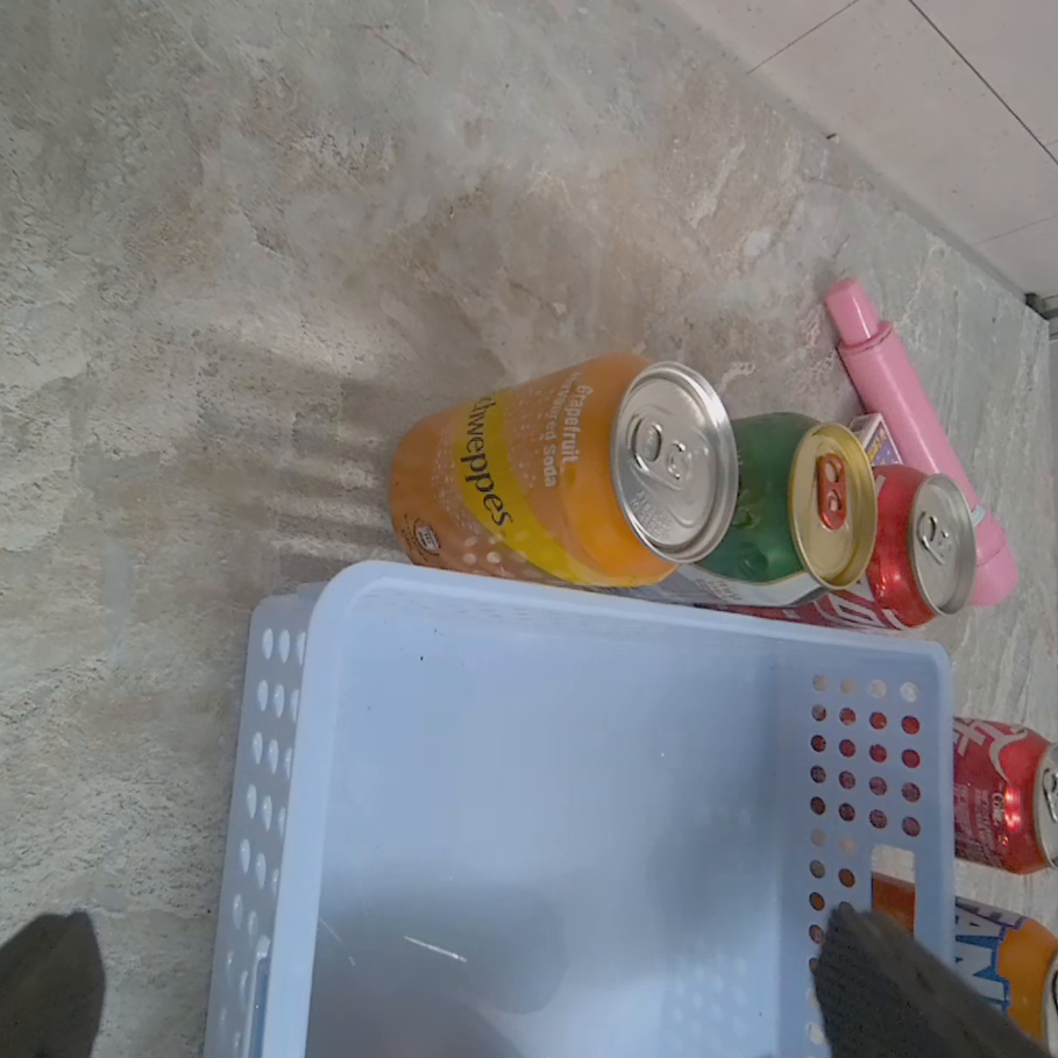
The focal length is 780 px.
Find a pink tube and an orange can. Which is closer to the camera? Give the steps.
Pink tube: at (872, 352), depth ≈ 46.5 cm
Orange can: at (569, 477), depth ≈ 21.1 cm
Compare the depths: 21.1 < 46.5
Answer: orange can
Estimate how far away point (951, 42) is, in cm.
45.0
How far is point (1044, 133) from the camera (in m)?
0.513
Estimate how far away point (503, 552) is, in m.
0.245
